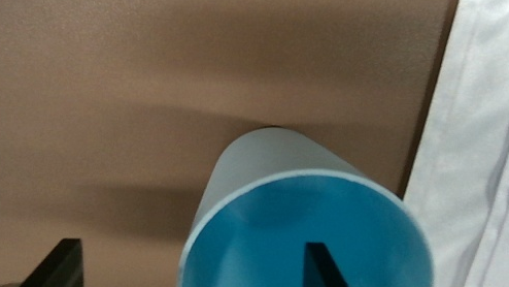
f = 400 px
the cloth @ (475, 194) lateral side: right
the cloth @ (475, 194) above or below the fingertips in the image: above
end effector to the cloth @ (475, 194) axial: 0.034 meters
